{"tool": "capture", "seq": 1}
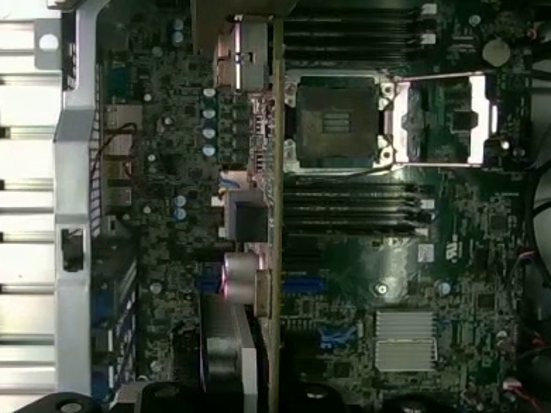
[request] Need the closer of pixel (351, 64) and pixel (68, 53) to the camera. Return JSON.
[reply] {"answer": "pixel (68, 53)"}
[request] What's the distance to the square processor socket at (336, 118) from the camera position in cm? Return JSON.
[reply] {"answer_cm": 40.4}
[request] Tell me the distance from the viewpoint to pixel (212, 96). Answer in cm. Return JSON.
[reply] {"answer_cm": 38.9}
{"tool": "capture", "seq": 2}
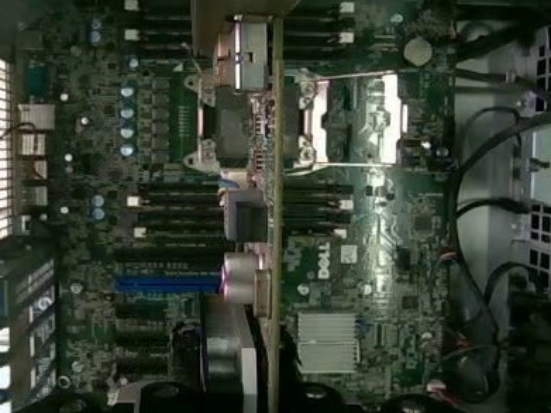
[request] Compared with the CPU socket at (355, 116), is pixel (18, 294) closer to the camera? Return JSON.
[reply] {"answer": true}
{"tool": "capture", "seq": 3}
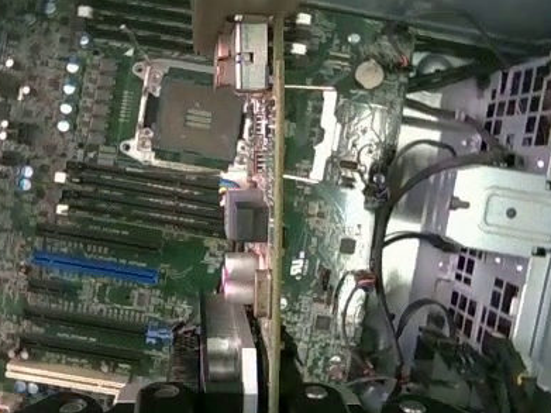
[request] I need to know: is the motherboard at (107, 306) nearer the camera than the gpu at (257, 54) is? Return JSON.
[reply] {"answer": false}
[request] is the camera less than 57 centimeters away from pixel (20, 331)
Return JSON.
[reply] {"answer": true}
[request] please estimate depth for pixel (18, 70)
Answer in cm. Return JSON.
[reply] {"answer_cm": 36.8}
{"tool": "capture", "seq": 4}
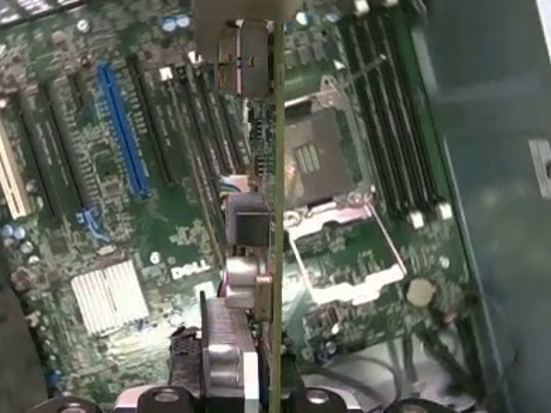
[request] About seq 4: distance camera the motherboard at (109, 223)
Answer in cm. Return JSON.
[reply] {"answer_cm": 37.2}
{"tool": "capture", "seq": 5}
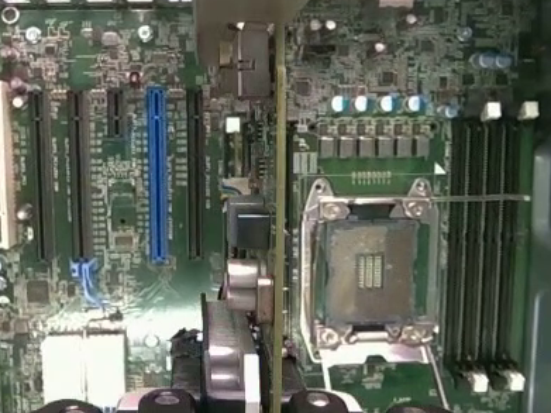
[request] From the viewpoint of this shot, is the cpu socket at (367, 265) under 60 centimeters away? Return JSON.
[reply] {"answer": true}
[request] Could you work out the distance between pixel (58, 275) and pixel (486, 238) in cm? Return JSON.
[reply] {"answer_cm": 23.5}
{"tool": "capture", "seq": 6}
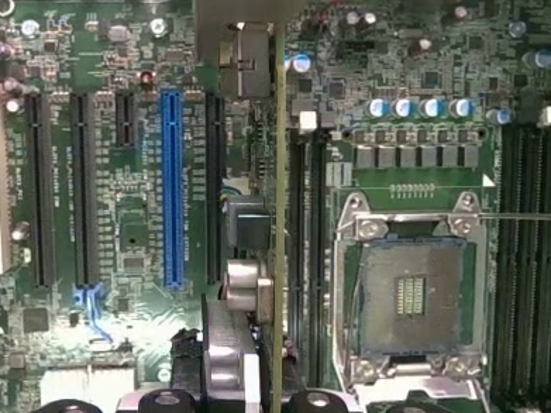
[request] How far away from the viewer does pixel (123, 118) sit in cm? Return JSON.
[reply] {"answer_cm": 24.1}
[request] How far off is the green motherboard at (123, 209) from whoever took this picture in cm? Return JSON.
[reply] {"answer_cm": 25.5}
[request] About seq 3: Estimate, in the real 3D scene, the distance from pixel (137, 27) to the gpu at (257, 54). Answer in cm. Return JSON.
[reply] {"answer_cm": 28.9}
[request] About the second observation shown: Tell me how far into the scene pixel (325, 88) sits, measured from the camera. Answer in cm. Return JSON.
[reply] {"answer_cm": 38.7}
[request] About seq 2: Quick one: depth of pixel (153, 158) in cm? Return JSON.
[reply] {"answer_cm": 38.4}
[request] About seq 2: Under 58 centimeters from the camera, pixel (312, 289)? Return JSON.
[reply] {"answer": true}
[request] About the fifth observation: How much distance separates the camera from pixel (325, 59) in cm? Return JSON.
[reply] {"answer_cm": 29.8}
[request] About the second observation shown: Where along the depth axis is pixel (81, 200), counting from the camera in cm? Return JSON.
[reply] {"answer_cm": 38.5}
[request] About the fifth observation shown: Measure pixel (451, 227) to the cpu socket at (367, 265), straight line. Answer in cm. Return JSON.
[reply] {"answer_cm": 5.1}
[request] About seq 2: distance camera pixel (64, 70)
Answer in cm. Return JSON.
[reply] {"answer_cm": 37.5}
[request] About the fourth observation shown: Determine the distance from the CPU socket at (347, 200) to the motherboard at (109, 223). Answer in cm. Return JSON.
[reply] {"answer_cm": 16.4}
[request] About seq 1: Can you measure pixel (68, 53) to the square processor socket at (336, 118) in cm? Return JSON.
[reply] {"answer_cm": 20.8}
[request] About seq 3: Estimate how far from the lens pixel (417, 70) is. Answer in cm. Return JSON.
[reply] {"answer_cm": 41.9}
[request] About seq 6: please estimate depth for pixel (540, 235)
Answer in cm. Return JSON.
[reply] {"answer_cm": 29.0}
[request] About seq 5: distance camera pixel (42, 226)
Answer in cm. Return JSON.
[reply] {"answer_cm": 27.7}
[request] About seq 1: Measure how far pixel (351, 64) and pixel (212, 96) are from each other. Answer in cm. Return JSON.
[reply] {"answer_cm": 10.2}
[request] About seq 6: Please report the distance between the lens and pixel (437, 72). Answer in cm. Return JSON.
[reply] {"answer_cm": 27.2}
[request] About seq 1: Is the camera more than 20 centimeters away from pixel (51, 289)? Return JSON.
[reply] {"answer": true}
